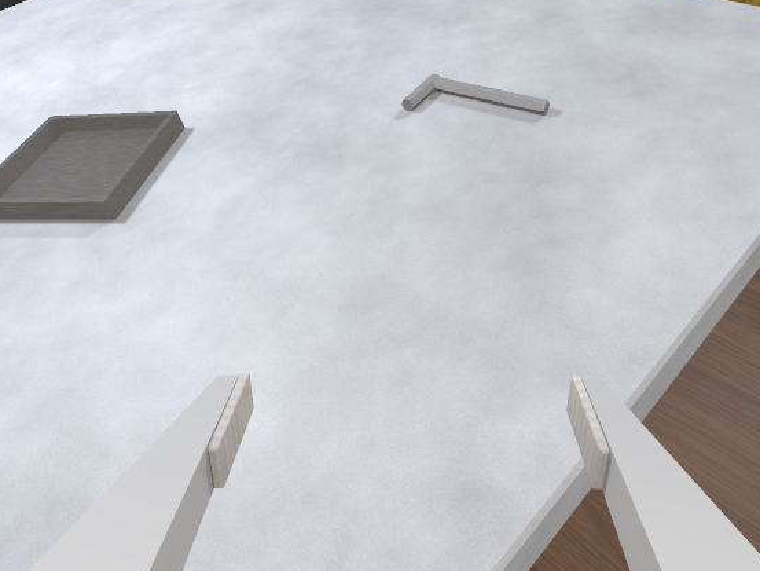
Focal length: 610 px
**How much space is there between your fingertips and the point at <349, 194>? Roughly is fine.**
203 mm

**How far to the left or right of where the gripper is pointing is the hex key at <474, 95>? Roughly is fine.**
Right: 34 mm

**Do I correct left or right to get aligned with the tray at <83, 165>?**
Left

**distance gripper fingertips→the point at <400, 19>? Roughly is fine.**
387 mm

